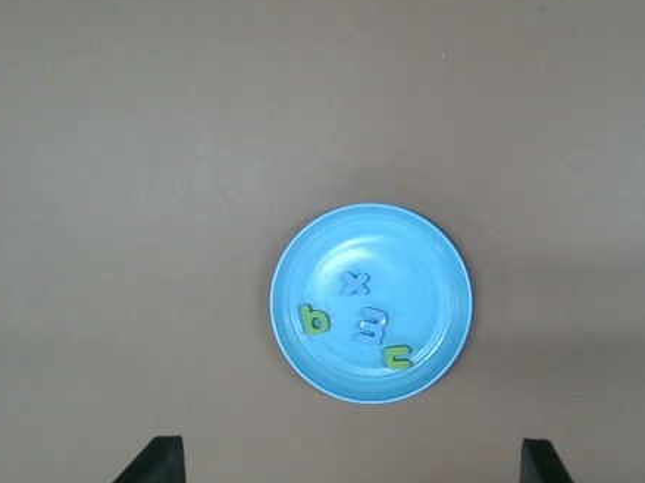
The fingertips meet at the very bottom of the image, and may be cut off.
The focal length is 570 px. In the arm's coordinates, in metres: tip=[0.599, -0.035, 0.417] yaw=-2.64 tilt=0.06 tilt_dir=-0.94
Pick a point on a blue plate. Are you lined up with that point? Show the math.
Blue plate: pixel (372, 287)
Spot straight below the gripper: (382, 305)
Offset right in the picture: about -0.010 m
Offset up in the picture: about 0.019 m
Picture right, in the arm's axes = (cos(yaw), sin(yaw)) = (cos(-2.64), sin(-2.64)) = (-0.877, -0.481)
Picture up, in the arm's axes = (-sin(yaw), cos(yaw)) = (0.481, -0.877)
Move = offset right * picture right + offset up * picture up = -0.010 * (-0.877, -0.481) + 0.019 * (0.481, -0.877) = (0.018, -0.012) m
New position = tip + move = (0.599, -0.035) + (0.018, -0.012) = (0.617, -0.047) m
Length of the move = sqrt(0.018^2 + (-0.012)^2) = 0.022 m
Lined up (within 0.02 m)? 0.022 >= 0.02, so no
